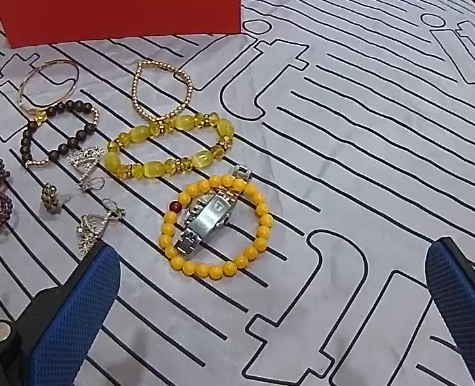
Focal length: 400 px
Guess how far the spot at pixel (22, 2) is from the lens. Use inches. Answer: Depth: 11.4 in.
Say the depth of the spot at pixel (169, 323). Use inches. Answer: Around 8.0 in.
Please report the distance between the lens and the spot at pixel (210, 116). Use inches. Answer: Somewhere near 10.8 in.
Is the spot at pixel (237, 74) out past 6 in from the camera? Return a boolean. Answer: True
how far away is the spot at pixel (227, 283) from the camera in this shot
Use inches. Answer: That's 8.5 in.
What distance separates the spot at pixel (213, 147) from the camera? Use inches. Answer: I'd say 10.3 in.
Guess how far the spot at pixel (13, 317) is from the lens. Use inches. Answer: It's about 7.9 in away.
